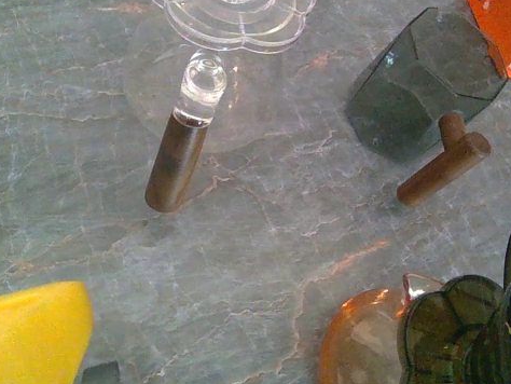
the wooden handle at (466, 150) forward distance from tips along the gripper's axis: 6.8 in
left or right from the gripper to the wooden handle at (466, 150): right
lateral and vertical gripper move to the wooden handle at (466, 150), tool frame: 4.2 in to the right; 1.9 in down
